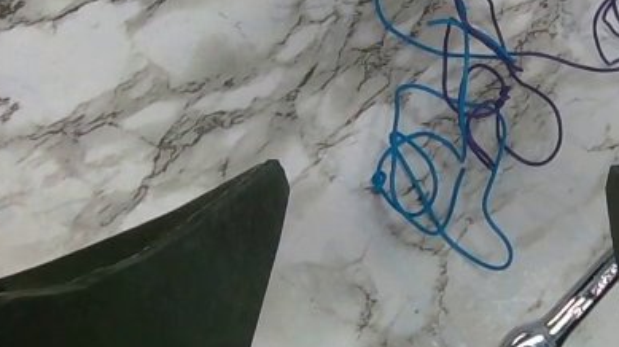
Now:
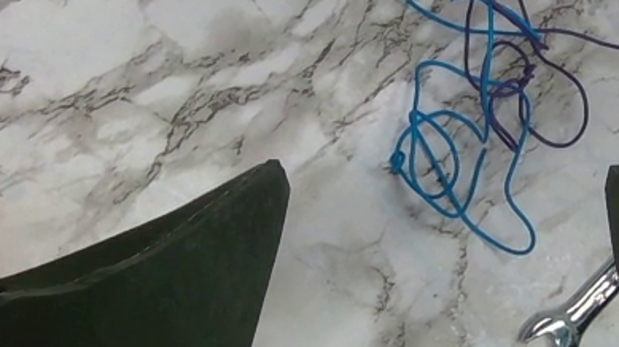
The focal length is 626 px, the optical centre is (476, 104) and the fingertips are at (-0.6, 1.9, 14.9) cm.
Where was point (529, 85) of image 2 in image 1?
[505, 106]
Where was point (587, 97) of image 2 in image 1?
[562, 117]
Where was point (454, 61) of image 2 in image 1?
[432, 84]
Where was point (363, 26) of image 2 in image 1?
[344, 51]
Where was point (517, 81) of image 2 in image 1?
[494, 103]
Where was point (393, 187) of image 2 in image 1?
[375, 206]
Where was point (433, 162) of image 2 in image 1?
[413, 181]
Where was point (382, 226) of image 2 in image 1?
[364, 245]
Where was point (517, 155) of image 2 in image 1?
[495, 173]
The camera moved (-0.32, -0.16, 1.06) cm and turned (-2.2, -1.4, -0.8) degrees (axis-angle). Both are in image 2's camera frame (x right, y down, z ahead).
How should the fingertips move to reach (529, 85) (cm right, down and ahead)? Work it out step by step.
In image 1: (505, 106)
Lens distortion: small
With the camera's turn undone = (505, 106) rotated by (2.2, 1.4, 0.8) degrees = (521, 82)
Parallax in x = 521 - 529 = -8 px, too small to triangulate
Depth by eye ≈ 29.3 cm
Right of the camera = (x - centre x) * depth / focal length = (529 - 476) * 29.3 / 626 = 2.5 cm
Down from the camera = (y - centre y) * depth / focal length = (85 - 104) * 29.3 / 626 = -0.9 cm
From the fingertips = (right, down, depth) - fingertips = (2.5, -0.9, 29.3) - (-0.6, 1.9, 14.9) = (3.1, -2.8, 14.4) cm
Between the fingers? no
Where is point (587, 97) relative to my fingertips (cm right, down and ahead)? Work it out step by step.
In image 1: (562, 117)
Lens distortion: small
With the camera's turn undone = (562, 117) rotated by (2.2, 1.4, 0.8) degrees = (578, 94)
Parallax in x = 578 - 587 = -9 px, too small to triangulate
Depth by eye ≈ 30.0 cm
Right of the camera = (x - centre x) * depth / focal length = (587 - 476) * 30.0 / 626 = 5.3 cm
Down from the camera = (y - centre y) * depth / focal length = (97 - 104) * 30.0 / 626 = -0.3 cm
From the fingertips = (right, down, depth) - fingertips = (5.3, -0.3, 30.0) - (-0.6, 1.9, 14.9) = (5.9, -2.2, 15.1) cm
Between the fingers? no
